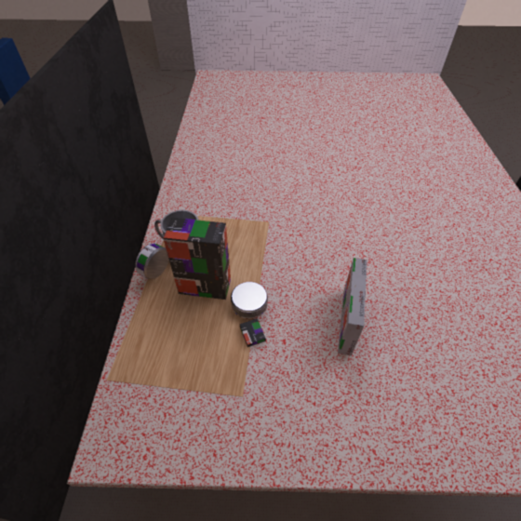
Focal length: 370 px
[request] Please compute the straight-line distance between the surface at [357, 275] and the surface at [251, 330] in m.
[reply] 0.255 meters.
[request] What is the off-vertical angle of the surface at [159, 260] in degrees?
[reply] 0°.
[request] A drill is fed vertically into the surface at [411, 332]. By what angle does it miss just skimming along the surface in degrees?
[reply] 90°.
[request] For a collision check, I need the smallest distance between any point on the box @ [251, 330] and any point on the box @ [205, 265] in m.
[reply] 0.082 meters.
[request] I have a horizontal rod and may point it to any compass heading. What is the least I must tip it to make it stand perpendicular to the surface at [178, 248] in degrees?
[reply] 0°.
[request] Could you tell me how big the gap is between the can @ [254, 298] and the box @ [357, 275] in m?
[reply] 0.170 meters.
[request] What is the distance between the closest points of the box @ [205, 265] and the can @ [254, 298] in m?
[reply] 0.015 meters.
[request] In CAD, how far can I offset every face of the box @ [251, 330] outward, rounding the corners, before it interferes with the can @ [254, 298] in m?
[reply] 0.008 meters.
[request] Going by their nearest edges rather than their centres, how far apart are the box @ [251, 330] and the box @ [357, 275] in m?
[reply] 0.155 meters.
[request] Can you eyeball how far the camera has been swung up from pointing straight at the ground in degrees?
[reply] 41°.
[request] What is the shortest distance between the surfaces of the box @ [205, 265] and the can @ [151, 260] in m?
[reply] 0.049 meters.
